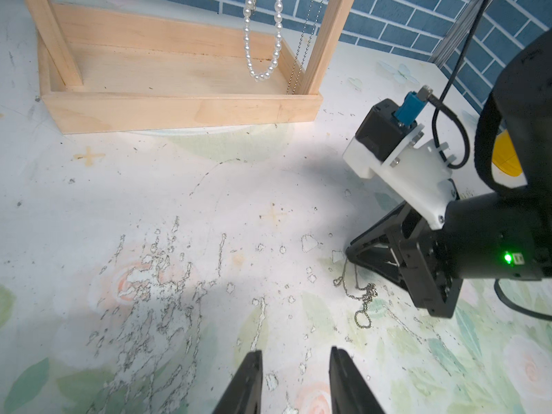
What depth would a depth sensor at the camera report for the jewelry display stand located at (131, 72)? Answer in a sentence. The jewelry display stand lies at roughly 284 millimeters from the camera.
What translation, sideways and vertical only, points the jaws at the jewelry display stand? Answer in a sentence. To face the jewelry display stand head-on, the hand should translate 200 millimeters left and 113 millimeters up.
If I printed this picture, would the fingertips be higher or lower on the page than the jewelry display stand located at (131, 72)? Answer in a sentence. The fingertips are lower in the picture.
